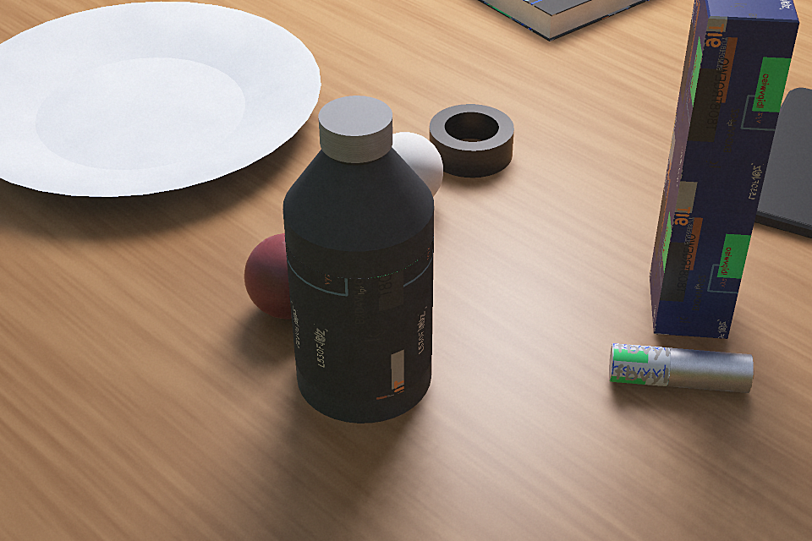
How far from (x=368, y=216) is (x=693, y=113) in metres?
0.149

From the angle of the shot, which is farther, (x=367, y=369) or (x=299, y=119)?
(x=299, y=119)

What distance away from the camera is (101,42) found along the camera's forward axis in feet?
2.672

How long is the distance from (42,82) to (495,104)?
289mm

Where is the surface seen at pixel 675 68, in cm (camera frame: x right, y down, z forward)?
(17.8, -13.4, 80.8)

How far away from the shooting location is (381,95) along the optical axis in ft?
2.569

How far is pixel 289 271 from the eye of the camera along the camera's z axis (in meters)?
0.534

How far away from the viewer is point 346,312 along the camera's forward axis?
52.1 centimetres

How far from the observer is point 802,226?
66.6cm

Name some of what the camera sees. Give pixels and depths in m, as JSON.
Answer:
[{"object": "bottle", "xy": [360, 269], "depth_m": 0.505}, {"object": "battery", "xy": [681, 368], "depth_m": 0.570}]

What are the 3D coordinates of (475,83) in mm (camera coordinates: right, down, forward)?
(45, -121, 794)

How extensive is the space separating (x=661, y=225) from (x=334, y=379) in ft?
0.597

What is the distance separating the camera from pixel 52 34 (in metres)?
0.810

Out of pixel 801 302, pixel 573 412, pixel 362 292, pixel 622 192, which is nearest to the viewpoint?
pixel 362 292

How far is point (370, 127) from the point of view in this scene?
489 millimetres

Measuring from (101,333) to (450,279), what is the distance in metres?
0.180

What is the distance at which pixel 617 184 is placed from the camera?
70.8 cm

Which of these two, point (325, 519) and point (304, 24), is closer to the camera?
point (325, 519)
